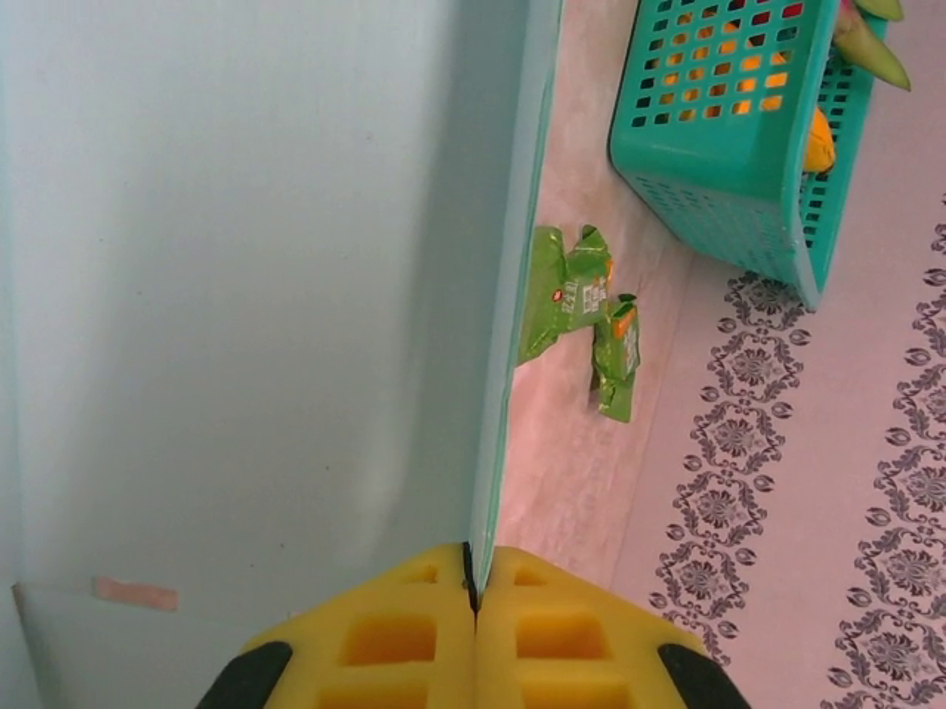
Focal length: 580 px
What is the maximum extent of the green packet near 618,331? [m]
0.075 metres

What's the range from the camera to the green packet near 618,331? [m]
0.353 metres

